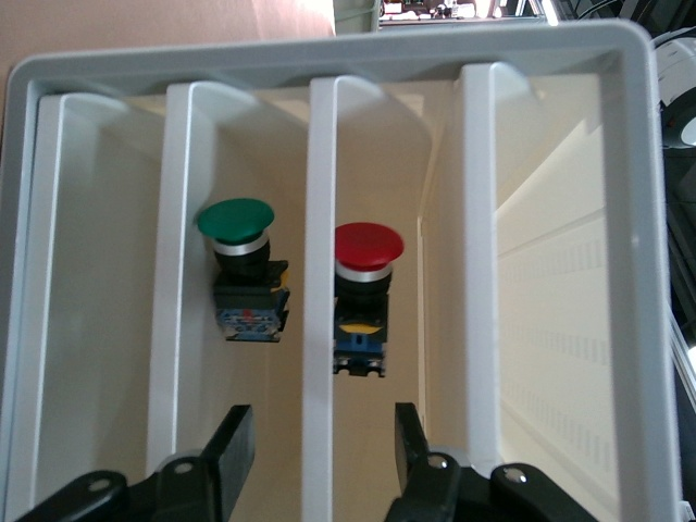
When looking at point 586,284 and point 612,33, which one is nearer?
point 612,33

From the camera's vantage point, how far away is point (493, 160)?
0.170 m

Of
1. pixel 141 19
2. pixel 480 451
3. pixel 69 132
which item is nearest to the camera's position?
pixel 480 451

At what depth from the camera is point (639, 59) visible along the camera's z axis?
171mm

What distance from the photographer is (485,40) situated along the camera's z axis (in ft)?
0.581

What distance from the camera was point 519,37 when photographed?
17.6cm

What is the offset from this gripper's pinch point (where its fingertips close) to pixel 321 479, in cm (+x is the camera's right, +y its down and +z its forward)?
(-0.2, 2.5, 0.6)

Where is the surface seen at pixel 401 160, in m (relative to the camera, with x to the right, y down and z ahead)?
(0.033, -0.068, 0.272)

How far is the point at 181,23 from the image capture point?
14.21 inches

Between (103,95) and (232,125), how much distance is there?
6.3 cm

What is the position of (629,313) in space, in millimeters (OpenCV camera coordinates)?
(112, 19, 168)

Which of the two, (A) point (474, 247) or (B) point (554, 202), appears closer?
(A) point (474, 247)

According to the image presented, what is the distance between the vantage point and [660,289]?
0.162 meters

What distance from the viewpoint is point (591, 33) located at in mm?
173

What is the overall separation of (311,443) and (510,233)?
0.775 feet

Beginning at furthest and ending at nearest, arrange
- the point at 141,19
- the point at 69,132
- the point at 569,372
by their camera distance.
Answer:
the point at 141,19 → the point at 569,372 → the point at 69,132

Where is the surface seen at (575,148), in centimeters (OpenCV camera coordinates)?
(12.1, -6.3, 22.6)

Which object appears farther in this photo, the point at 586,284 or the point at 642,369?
the point at 586,284

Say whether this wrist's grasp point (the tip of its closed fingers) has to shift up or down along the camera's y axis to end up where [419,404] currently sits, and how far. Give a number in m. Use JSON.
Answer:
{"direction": "down", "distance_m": 0.090}

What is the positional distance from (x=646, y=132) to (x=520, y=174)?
120 mm

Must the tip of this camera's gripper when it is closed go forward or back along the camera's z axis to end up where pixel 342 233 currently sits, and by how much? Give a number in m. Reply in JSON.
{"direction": "forward", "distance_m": 0.041}

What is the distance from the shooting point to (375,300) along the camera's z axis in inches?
8.27

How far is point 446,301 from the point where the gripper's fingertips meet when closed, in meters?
0.074

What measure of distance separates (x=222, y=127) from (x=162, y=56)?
0.140 feet

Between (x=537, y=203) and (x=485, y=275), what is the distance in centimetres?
14.5

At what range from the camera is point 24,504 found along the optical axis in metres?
0.185

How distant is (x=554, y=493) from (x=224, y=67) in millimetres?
199
